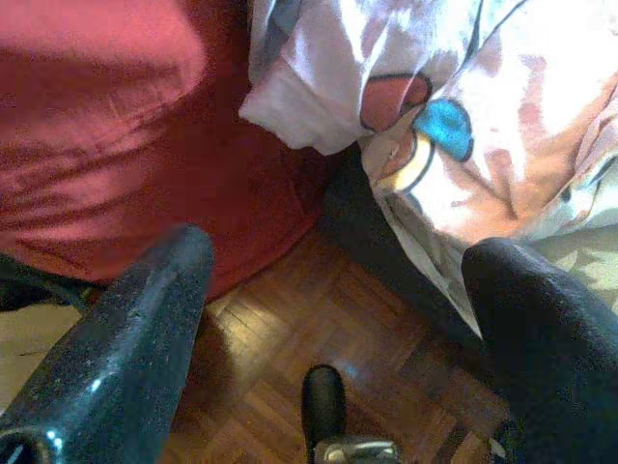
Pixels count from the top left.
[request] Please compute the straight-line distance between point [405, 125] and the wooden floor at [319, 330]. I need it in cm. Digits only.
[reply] 44.1
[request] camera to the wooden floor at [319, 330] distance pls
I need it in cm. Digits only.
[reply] 66.4
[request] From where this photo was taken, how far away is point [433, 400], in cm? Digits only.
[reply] 64.5
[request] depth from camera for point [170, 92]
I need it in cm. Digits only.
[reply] 26.2
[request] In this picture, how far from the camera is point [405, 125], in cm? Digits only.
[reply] 30.8
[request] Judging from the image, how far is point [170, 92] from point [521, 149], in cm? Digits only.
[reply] 24.9
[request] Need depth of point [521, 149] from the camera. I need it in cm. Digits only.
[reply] 27.6
